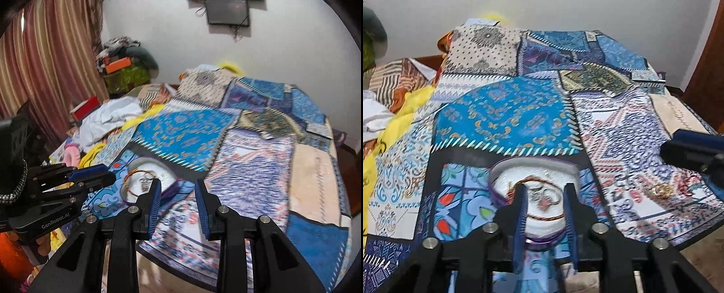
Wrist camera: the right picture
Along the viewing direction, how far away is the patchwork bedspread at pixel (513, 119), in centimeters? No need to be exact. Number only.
31
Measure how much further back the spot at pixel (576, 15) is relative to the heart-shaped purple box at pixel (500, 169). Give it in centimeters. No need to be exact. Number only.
103
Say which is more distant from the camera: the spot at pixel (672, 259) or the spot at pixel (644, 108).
spot at pixel (644, 108)
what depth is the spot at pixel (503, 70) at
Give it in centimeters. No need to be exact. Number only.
53
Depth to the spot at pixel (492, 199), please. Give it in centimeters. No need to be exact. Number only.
20
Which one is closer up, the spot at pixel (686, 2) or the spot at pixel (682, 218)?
spot at pixel (682, 218)
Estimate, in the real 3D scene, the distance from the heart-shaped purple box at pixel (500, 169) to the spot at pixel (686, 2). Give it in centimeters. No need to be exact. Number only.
213
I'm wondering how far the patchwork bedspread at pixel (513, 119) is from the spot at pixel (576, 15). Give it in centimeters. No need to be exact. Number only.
136
